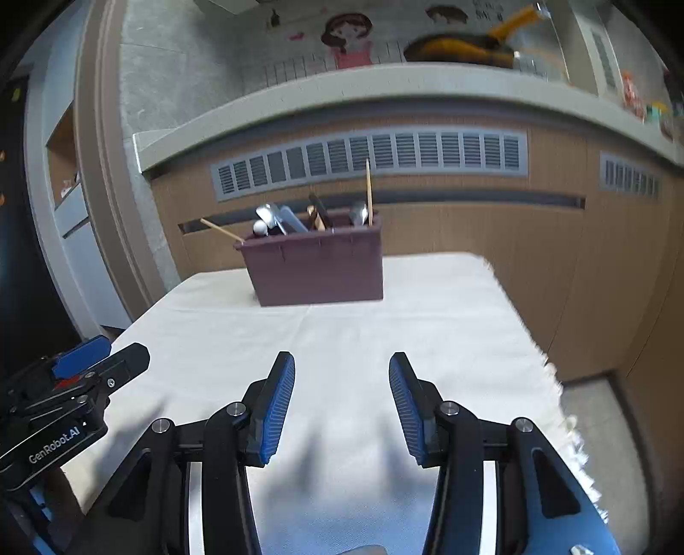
<question>How far away from the viewer does the point at x=172, y=404 sit? Use a full sentence.</question>
<answer>The distance from the camera to the point at x=172, y=404 is 22.2cm.</answer>
<question>Give the depth of the point at x=469, y=134 relative to the camera. Use a full sentence.</question>
<answer>The distance between the camera and the point at x=469, y=134 comes out to 33.4cm.</answer>
<question>What is the distance between the camera and the point at x=169, y=287? Use a full sentence.</question>
<answer>Looking through the camera, the point at x=169, y=287 is about 56.2cm away.</answer>
<question>Does the point at x=174, y=359 sit beyond the 20cm mark from the camera? Return a boolean.</question>
<answer>true</answer>
<question>Check whether the distance from the camera to the point at x=473, y=185 is below 20cm. Return a boolean.</question>
<answer>false</answer>
<question>The point at x=423, y=425 — depth? Tell me briefly.</question>
<answer>The depth of the point at x=423, y=425 is 7.1cm.</answer>
